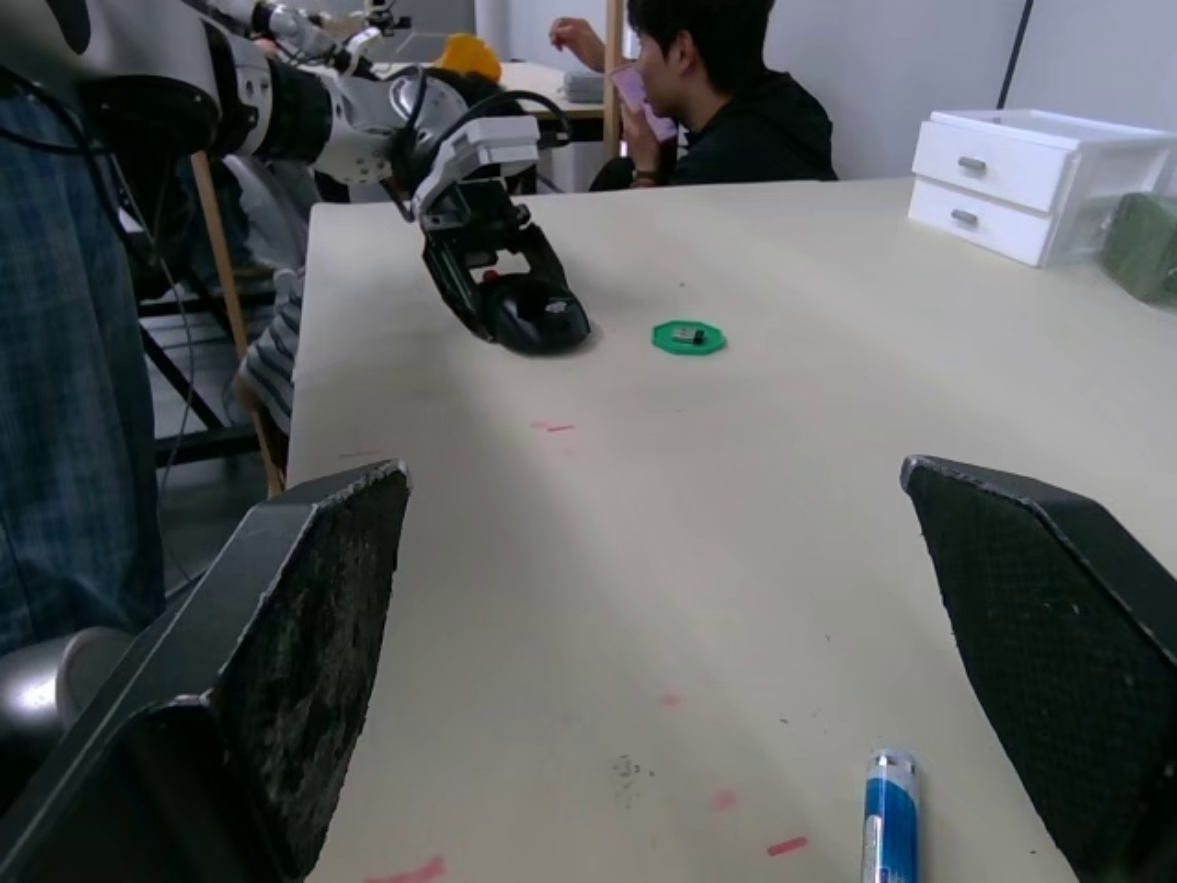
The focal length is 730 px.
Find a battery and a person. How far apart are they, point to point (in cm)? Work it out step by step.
Battery: pixel (885, 808), depth ≈ 19.5 cm
Person: pixel (718, 102), depth ≈ 113.1 cm
Offset across the image ≈ 63.0 cm
Depth offset = 113.1 - 19.5 = 93.6 cm
Distance = sqrt(offset across the image^2 + depth offset^2) = sqrt(63.0^2 + 93.6^2) = 112.8 cm
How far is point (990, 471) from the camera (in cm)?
8.9
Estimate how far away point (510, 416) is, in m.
0.383
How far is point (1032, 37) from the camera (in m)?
0.948
